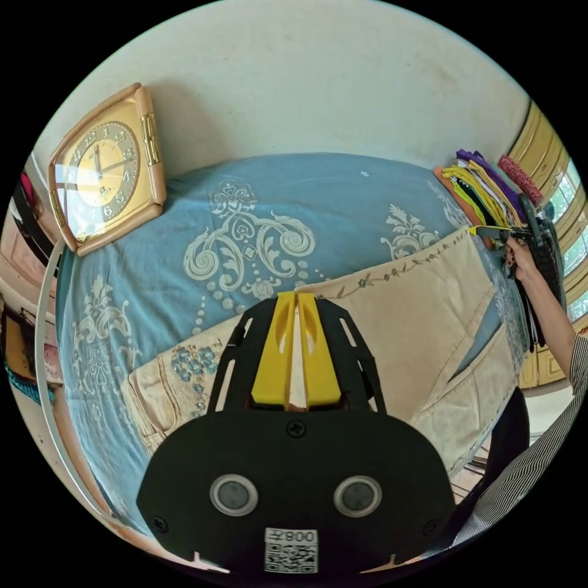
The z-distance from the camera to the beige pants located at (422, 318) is 28.6 cm.
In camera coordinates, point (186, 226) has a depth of 30.9 cm.
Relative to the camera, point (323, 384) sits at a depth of 6.6 cm.
